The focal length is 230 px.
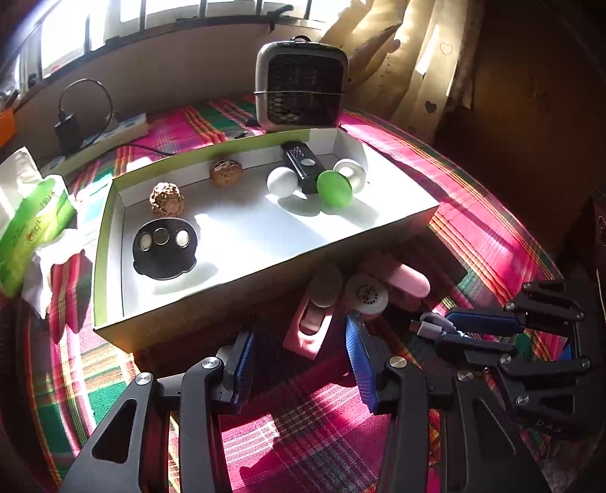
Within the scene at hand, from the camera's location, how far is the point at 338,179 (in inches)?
6.72

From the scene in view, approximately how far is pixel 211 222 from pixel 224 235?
0.062 ft

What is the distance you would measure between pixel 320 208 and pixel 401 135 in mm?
298

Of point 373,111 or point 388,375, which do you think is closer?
point 388,375

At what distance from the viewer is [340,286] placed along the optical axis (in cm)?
12.6

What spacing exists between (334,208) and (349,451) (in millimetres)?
176

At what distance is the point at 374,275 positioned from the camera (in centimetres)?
13.3

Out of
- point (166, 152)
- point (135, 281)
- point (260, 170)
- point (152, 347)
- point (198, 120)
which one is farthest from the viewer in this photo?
point (198, 120)

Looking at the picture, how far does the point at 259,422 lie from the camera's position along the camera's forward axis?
9.4 cm

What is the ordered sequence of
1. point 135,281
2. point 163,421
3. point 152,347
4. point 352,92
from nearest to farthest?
point 163,421 → point 152,347 → point 135,281 → point 352,92

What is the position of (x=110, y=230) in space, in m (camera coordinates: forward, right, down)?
(0.126, -0.139, -0.020)

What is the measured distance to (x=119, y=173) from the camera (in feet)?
0.680

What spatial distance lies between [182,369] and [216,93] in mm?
574

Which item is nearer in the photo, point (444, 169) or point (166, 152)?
point (166, 152)

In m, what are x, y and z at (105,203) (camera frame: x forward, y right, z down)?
(0.124, -0.146, -0.040)

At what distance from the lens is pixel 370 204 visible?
0.201m

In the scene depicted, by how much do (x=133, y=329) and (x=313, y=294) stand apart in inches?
3.73

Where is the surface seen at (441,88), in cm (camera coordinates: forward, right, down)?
(56.4, 50.0, -61.1)

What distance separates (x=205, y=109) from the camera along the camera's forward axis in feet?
1.179

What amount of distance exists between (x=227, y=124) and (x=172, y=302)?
12.40 inches

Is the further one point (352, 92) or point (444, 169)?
point (352, 92)

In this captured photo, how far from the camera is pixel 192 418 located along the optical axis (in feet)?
0.164

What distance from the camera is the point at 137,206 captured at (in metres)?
0.172
